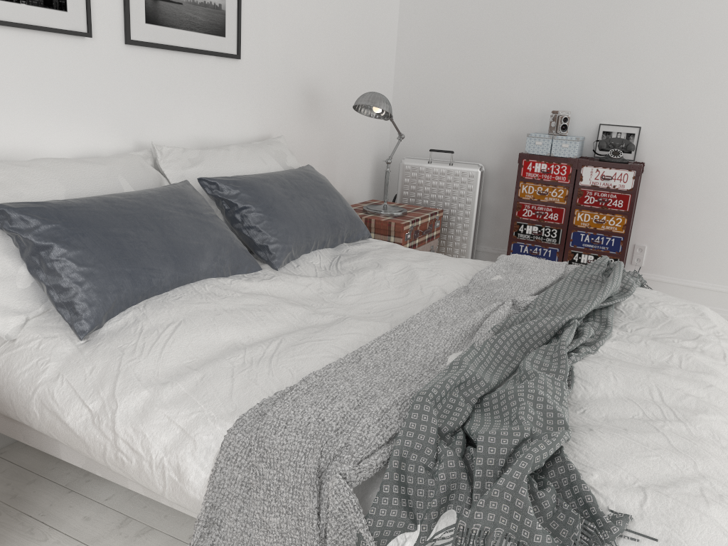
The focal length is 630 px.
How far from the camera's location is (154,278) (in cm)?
189

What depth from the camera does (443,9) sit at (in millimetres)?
4457

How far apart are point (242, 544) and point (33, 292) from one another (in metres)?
0.95

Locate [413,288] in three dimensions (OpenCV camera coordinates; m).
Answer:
(0.19, 0.06, 2.37)

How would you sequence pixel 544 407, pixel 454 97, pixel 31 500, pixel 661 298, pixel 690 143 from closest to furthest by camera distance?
pixel 544 407 < pixel 31 500 < pixel 661 298 < pixel 690 143 < pixel 454 97

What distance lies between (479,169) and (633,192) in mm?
1002

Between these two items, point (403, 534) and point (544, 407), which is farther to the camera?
point (544, 407)

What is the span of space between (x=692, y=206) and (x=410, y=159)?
186 centimetres

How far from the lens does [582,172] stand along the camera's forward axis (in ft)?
13.1

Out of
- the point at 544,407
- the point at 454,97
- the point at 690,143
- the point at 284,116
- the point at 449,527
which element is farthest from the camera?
the point at 454,97

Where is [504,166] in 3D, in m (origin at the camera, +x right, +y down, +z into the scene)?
(1.00, -0.76, 4.50)

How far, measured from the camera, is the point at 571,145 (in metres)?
4.01

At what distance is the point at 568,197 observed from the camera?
4073 millimetres

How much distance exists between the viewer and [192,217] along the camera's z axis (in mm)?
2165

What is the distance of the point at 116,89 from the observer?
8.15 feet

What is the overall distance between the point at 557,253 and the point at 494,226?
588 mm

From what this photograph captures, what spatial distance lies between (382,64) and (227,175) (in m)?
2.25

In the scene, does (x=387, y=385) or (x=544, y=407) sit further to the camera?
(x=387, y=385)

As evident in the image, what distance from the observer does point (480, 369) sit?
5.25 ft

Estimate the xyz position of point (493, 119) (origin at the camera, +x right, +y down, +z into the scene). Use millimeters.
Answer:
(918, -1084, 4459)

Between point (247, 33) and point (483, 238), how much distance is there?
2328 millimetres

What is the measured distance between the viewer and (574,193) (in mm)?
4051

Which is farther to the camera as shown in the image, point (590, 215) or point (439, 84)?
point (439, 84)
